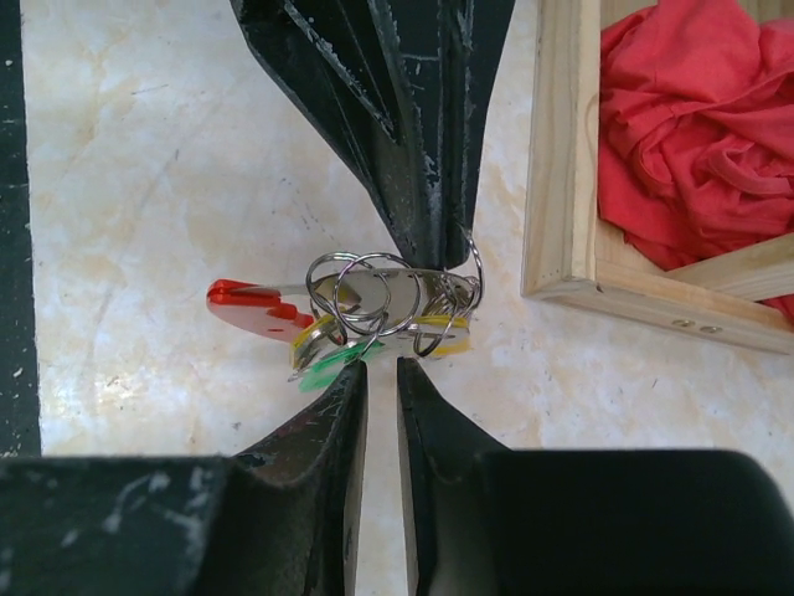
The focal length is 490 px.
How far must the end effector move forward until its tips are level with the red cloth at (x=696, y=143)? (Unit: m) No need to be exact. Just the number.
0.19
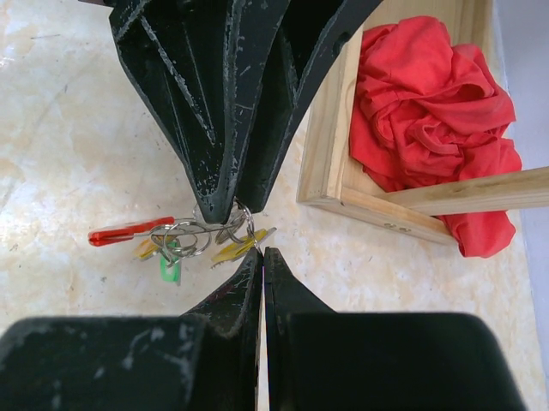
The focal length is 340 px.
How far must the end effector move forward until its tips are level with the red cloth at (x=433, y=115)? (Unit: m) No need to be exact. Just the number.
0.22
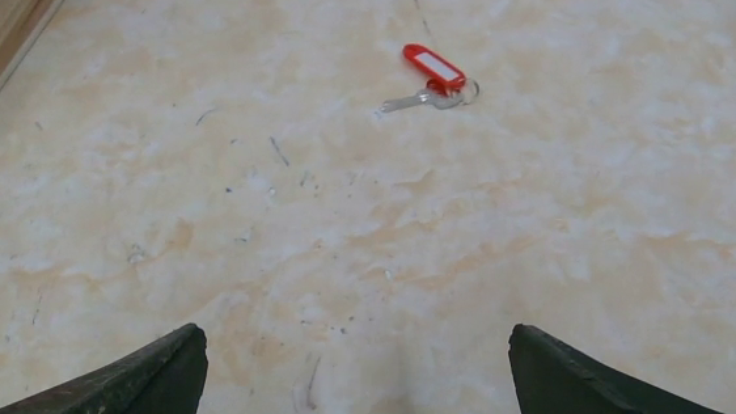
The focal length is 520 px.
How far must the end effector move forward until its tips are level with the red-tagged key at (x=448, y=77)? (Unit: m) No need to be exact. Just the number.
0.22
